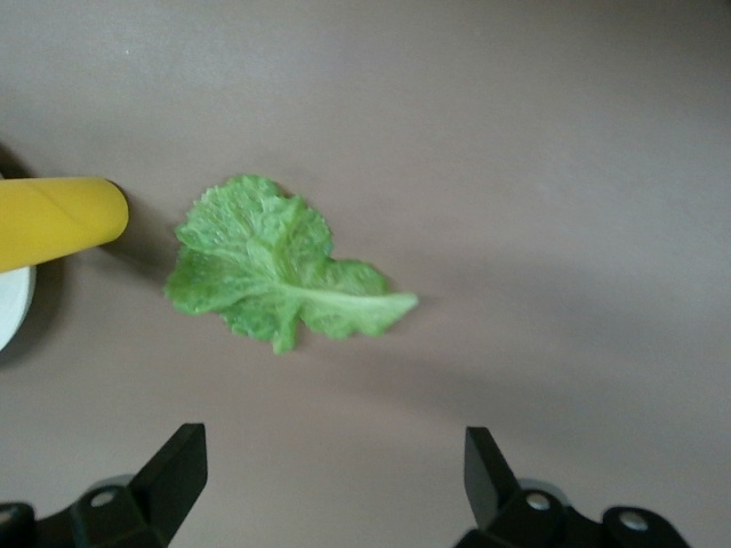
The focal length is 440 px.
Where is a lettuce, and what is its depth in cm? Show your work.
Pixel: (255, 265)
Endpoints: (189, 211), (339, 338)
Apparent size = sqrt((339 - 189)^2 + (338 - 211)^2) = 197 px
True size ≈ 13.7 cm
Distance from the camera = focal length * true size / apparent size = 440 * 13.7 / 197 = 30.6 cm
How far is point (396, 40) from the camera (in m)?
0.286
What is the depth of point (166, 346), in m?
0.341
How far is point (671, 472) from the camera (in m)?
0.359
